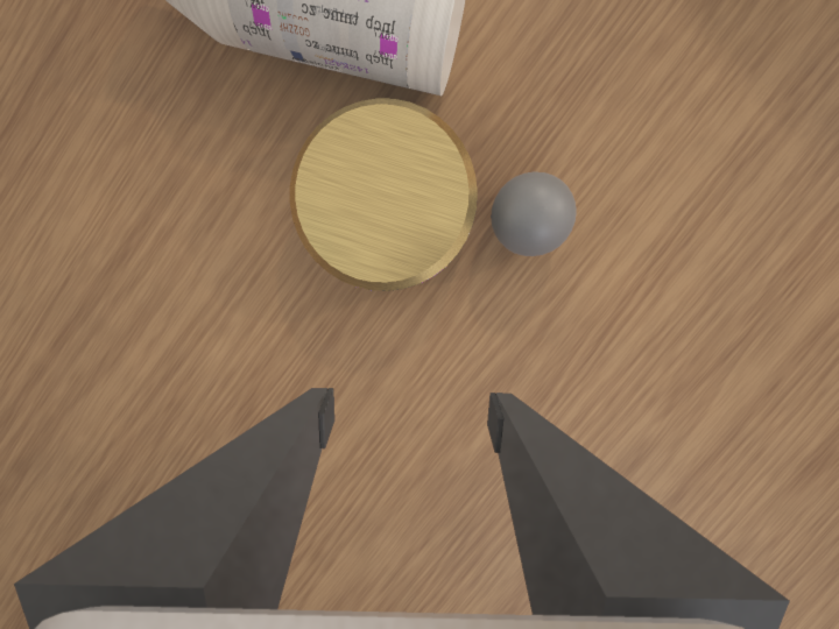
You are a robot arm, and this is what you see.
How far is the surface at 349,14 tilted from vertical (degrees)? 56
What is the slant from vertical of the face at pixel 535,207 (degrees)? 82
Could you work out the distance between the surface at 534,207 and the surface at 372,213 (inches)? 2.8
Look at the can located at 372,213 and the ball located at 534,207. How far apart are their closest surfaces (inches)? 0.3
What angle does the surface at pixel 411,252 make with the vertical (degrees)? 90
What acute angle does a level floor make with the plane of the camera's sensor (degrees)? 6
